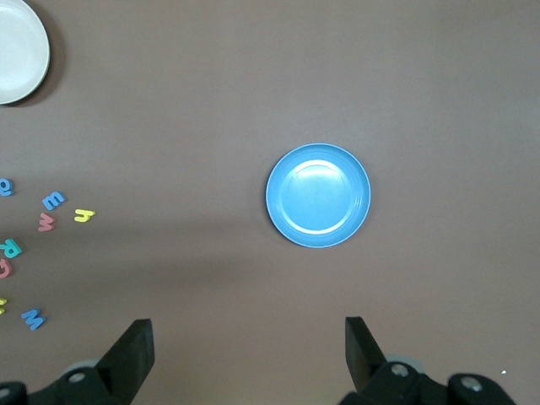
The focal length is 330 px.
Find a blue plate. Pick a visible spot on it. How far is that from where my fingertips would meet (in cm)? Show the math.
Where the fingertips would meet: pixel (250, 322), depth ≈ 16.4 cm
Blue plate: pixel (317, 189), depth ≈ 63.0 cm
Forward = object depth - fingertip depth = 63.0 - 16.4 = 46.6 cm
Right of the fingertips ≈ 9.9 cm
Down from the fingertips ≈ -8.8 cm
Total distance = sqrt(forward^2 + right^2 + down^2) = sqrt(46.6^2 + 9.9^2 + (-8.8)^2) = 48.4 cm
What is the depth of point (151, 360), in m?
0.15
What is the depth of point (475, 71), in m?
0.62
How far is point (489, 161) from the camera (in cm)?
63.5
